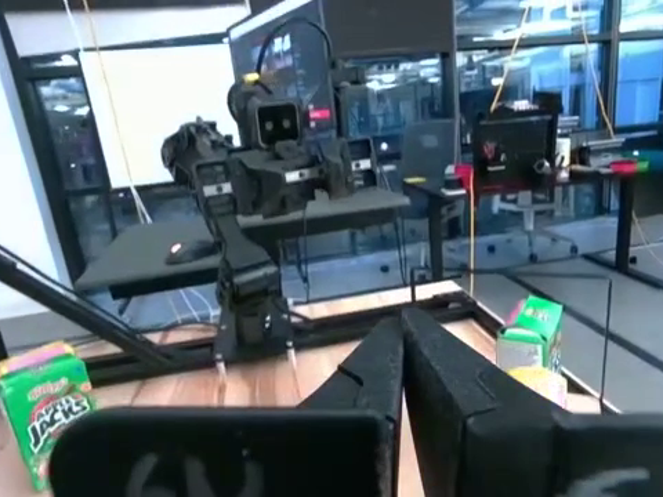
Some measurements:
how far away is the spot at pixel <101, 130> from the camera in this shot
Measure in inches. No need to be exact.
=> 133 in.
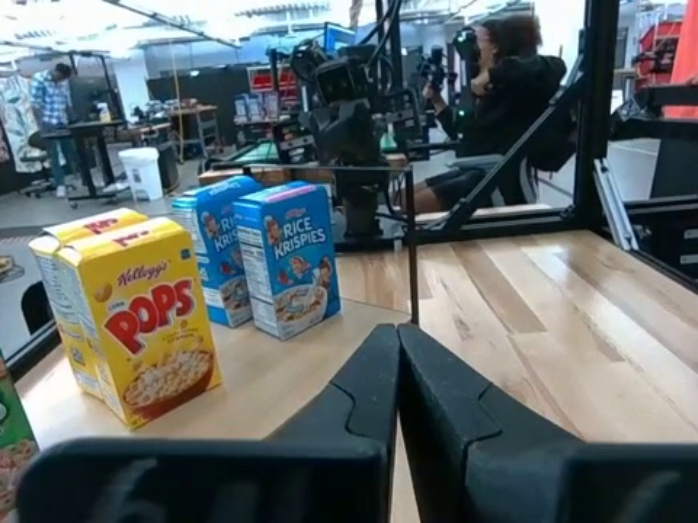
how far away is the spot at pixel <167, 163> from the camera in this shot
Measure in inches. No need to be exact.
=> 206 in.
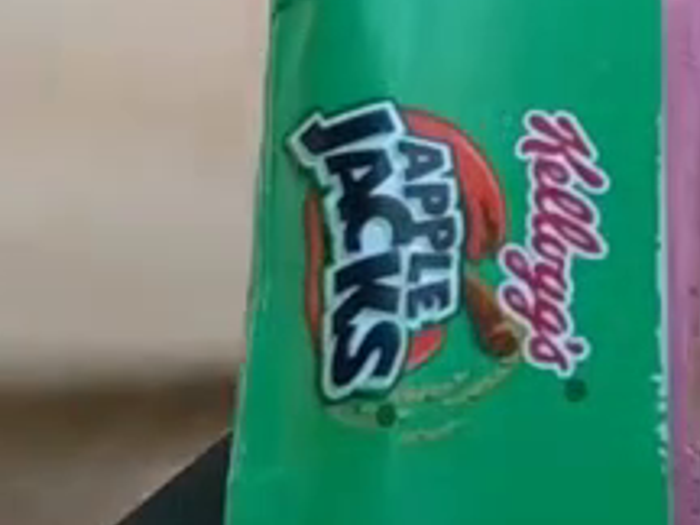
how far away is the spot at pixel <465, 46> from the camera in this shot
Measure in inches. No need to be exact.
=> 3 in.
